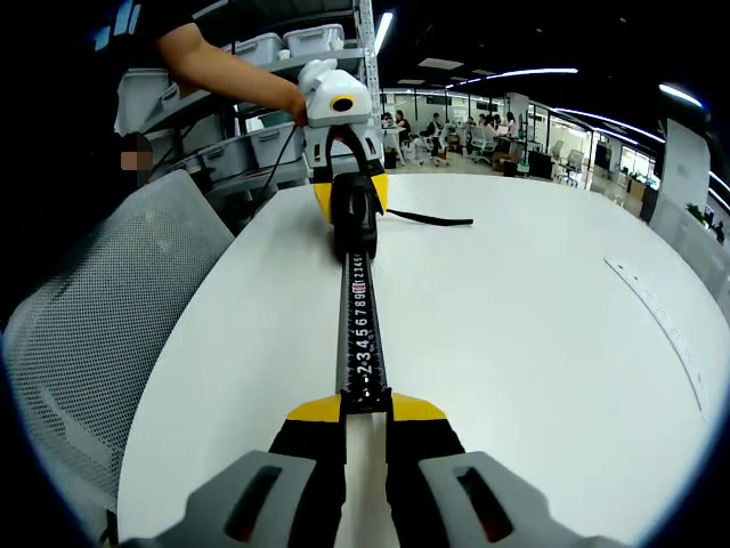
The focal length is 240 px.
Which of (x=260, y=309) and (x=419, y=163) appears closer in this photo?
(x=260, y=309)

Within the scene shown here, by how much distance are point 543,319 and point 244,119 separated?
3.166 m

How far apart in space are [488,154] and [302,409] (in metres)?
5.395

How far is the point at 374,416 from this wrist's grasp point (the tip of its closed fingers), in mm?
19

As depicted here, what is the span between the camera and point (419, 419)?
8.0cm

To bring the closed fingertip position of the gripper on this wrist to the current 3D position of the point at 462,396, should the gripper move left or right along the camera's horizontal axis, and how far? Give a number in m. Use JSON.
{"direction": "right", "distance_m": 0.055}

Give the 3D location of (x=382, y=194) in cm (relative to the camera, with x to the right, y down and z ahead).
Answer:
(1.5, -10.5, 27.6)

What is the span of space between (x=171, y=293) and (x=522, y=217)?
554 mm

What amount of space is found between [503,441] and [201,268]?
0.404 meters

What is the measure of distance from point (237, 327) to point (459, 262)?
0.767 ft

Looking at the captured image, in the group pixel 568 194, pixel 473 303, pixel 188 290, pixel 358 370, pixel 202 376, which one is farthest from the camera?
pixel 568 194

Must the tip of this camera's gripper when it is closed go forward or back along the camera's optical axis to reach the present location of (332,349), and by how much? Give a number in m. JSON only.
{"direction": "forward", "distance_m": 0.047}

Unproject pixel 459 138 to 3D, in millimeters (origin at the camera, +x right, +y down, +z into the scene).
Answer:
(2027, -3255, 4523)

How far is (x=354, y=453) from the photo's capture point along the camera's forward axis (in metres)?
0.111

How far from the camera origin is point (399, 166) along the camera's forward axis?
4081mm

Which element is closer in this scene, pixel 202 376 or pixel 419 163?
pixel 202 376

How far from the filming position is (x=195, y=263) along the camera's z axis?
0.955 ft

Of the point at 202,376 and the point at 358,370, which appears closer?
the point at 358,370

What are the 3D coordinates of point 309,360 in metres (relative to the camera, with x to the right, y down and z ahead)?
(-0.044, 0.057, 0.166)

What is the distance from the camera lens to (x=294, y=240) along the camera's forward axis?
322 mm

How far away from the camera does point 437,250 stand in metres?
0.272

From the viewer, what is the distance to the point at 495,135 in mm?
3858

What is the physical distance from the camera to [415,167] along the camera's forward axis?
390.8 centimetres

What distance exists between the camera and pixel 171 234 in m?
0.253

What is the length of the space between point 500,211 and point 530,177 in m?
4.821

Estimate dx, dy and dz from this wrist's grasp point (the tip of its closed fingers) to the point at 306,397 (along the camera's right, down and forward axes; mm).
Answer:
(-46, 14, 16)

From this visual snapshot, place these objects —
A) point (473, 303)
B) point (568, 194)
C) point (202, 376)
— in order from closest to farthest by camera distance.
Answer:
point (202, 376) → point (473, 303) → point (568, 194)
